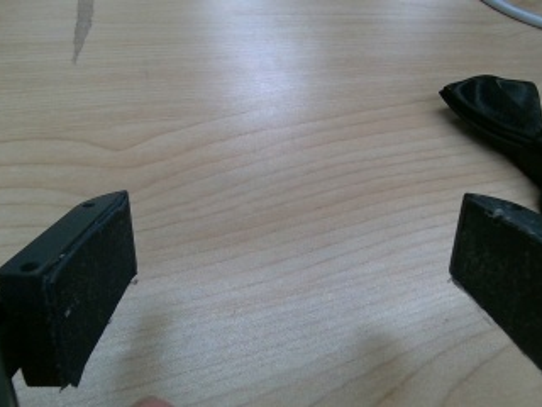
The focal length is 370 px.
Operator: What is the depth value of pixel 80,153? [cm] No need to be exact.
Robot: ~14cm
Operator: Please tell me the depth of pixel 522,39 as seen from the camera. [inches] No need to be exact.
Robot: ~9in
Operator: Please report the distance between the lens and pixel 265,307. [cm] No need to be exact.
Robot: ~11cm
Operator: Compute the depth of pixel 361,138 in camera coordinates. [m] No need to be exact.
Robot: ~0.17m
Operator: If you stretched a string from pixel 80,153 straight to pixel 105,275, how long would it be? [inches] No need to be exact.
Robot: ~3in
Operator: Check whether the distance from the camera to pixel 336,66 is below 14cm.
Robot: no
